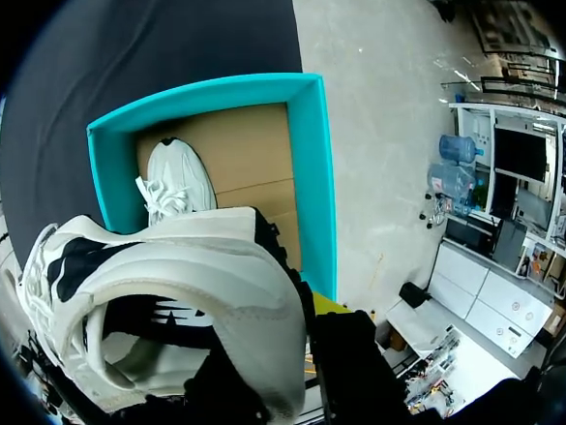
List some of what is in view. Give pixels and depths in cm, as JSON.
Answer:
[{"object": "box", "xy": [315, 173], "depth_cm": 28.3}]

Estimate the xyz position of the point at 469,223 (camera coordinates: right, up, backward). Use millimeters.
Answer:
(1702, -84, -1276)

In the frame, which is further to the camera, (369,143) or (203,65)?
(369,143)

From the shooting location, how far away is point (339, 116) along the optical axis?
117.7 cm

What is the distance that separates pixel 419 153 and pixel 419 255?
1153 millimetres

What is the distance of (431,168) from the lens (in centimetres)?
155.1

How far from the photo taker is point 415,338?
5.440ft

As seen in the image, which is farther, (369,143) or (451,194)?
(451,194)

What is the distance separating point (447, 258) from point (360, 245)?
150.8cm

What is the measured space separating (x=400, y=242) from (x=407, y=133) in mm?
1019

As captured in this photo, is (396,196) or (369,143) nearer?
(369,143)

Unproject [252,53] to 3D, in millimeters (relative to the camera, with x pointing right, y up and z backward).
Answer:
(-63, 291, -287)

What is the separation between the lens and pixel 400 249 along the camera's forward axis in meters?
1.73

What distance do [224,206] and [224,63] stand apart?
26.5 centimetres

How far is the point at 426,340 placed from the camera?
1562 mm

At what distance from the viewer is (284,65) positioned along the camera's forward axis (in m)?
0.31

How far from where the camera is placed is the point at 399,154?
1.41 meters

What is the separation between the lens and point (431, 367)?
4.776 ft
